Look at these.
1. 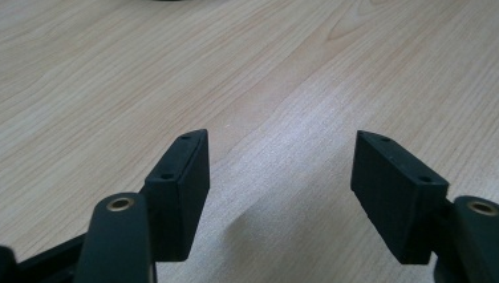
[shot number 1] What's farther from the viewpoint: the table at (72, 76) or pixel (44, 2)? Of the pair the table at (72, 76) and pixel (44, 2), the one farther out is pixel (44, 2).
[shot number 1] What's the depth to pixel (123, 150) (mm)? Measured from the camera, pixel (123, 150) is 149 millimetres away.
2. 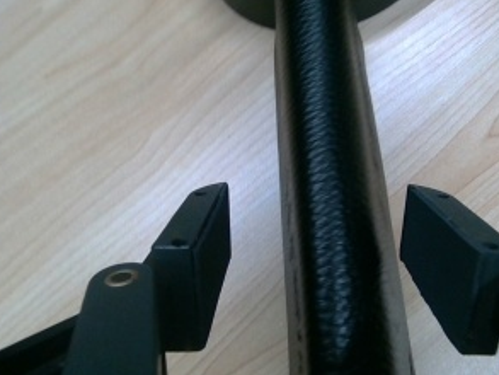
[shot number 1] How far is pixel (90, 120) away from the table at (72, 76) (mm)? Pixel (90, 120) and the table at (72, 76) sit about 47 millimetres from each other.
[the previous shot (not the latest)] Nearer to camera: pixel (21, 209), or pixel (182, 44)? From the camera's viewpoint, the closer of pixel (21, 209) and pixel (182, 44) is pixel (21, 209).
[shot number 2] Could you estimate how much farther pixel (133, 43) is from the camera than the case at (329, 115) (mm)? Behind the case at (329, 115), at a greater camera distance, sits pixel (133, 43), by 151 millimetres.
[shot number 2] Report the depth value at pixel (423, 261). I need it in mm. The range from the camera to pixel (423, 261) is 91 millimetres.
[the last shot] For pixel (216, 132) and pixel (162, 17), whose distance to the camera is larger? Of pixel (216, 132) and pixel (162, 17), the one sitting further away is pixel (162, 17).
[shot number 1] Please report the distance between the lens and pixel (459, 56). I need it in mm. Pixel (459, 56) lies at roughly 153 millimetres from the camera.
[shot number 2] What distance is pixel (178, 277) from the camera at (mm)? The camera is separated from pixel (178, 277) by 77 millimetres.
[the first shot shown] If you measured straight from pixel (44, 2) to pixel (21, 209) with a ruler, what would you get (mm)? The straight-line distance between pixel (44, 2) and pixel (21, 209) is 203 millimetres.
